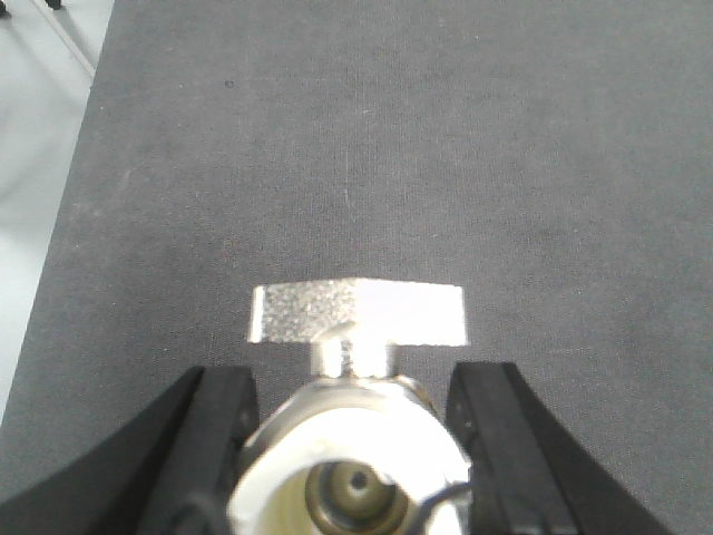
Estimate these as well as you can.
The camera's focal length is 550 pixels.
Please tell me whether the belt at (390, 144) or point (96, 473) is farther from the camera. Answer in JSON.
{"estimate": "belt at (390, 144)"}

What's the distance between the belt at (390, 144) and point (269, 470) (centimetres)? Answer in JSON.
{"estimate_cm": 39.6}

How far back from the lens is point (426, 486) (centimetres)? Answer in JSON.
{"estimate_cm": 8.6}

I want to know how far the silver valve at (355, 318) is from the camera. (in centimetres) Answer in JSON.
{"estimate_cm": 11.0}

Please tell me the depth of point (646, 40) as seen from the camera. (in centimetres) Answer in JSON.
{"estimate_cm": 49.5}

